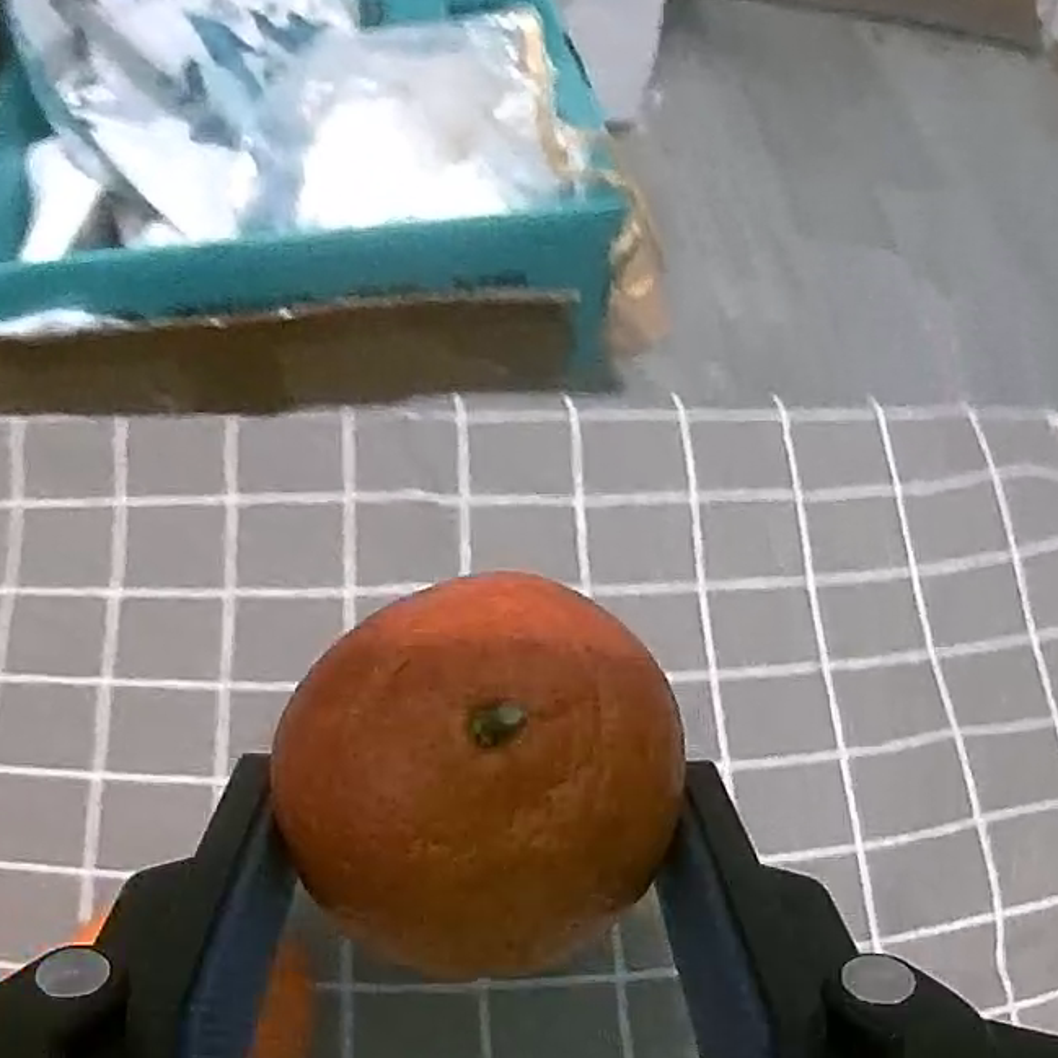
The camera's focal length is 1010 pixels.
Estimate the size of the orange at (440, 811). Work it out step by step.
Physical span ≈ 4.3 cm
Edges: (328, 912), (634, 638)
Span in pixels = √((634 − 328)² + (912 − 638)²) = 411 px
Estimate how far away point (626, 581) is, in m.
0.34
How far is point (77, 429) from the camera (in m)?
0.34
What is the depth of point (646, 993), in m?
0.27
